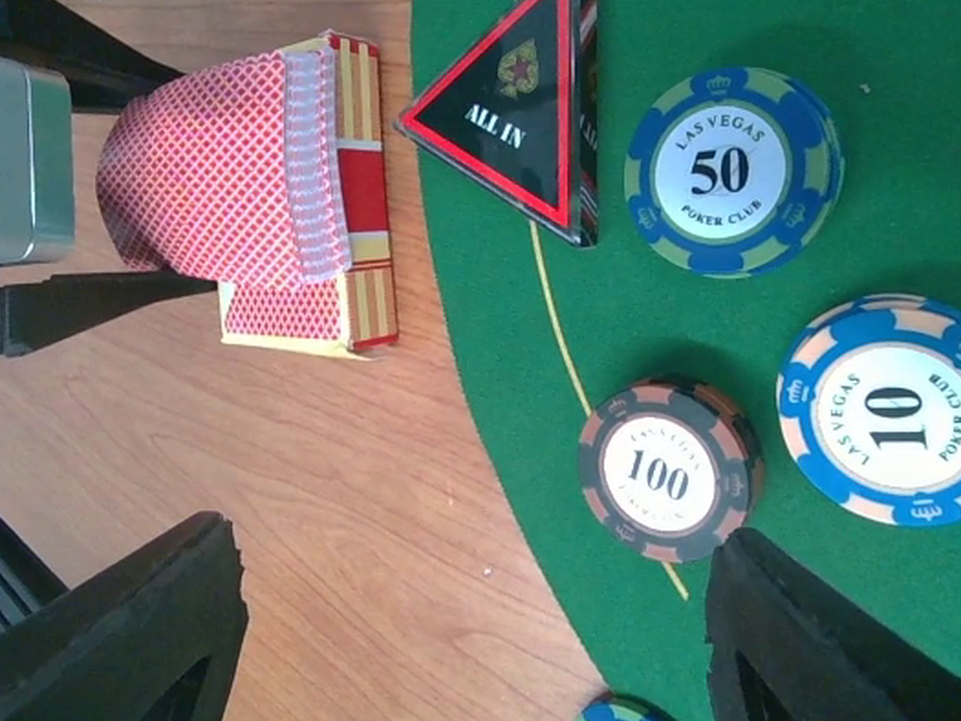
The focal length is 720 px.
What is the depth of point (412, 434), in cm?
22.3
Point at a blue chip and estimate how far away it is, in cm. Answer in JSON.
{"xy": [905, 410], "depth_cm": 12.7}
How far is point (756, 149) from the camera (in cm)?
13.5
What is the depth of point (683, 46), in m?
0.158
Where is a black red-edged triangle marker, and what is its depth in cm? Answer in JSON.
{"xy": [511, 116], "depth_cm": 17.5}
